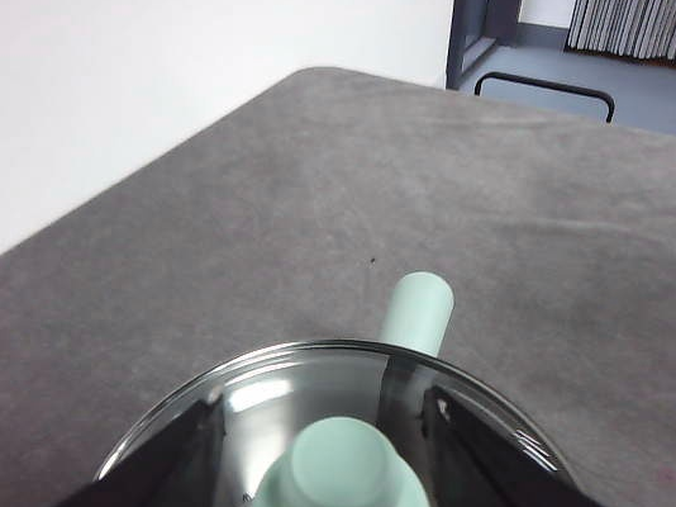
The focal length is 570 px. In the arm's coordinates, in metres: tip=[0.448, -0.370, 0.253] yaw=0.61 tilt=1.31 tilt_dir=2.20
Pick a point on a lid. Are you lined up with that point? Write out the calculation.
Lid: pixel (339, 492)
Spot straight below the gripper: (337, 489)
Gap right in the image ≈ 0.001 m
Gap up in the image ≈ -0.001 m
Image right, in the arm's axes = (cos(yaw), sin(yaw)) = (cos(0.61), sin(0.61)) = (0.820, 0.573)
Image up, in the arm's axes = (-sin(yaw), cos(yaw)) = (-0.573, 0.820)
Move = gap right · image right + gap up · image up = 0.001 · (0.820, 0.573) + (-0.001) · (-0.573, 0.820) = (0.001, 0.000) m
Target = tip + move = (0.448, -0.370) + (0.001, 0.000) = (0.449, -0.370) m
Length of the move = √(0.001² + 0.000²) = 0.001 m
Lined up (within 0.02 m)? 0.001 < 0.02, so yes
